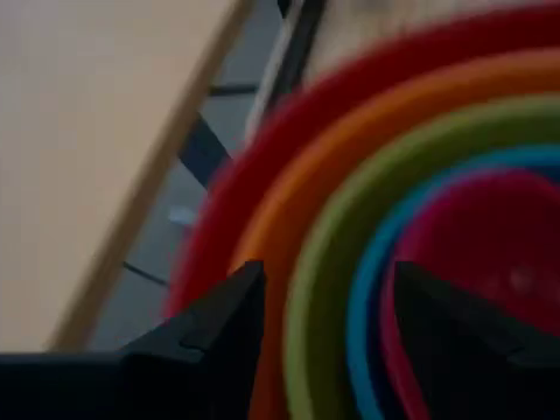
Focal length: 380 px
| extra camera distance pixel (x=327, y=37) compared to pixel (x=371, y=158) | 8.6 inches. |
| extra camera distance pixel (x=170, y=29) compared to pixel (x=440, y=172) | 10.9 inches. |
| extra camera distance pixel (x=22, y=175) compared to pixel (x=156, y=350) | 14.4 inches. |
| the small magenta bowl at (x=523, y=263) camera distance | 7.0 inches. |
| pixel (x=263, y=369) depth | 6.1 inches. |
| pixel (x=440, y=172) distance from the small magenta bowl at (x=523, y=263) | 2.4 inches. |
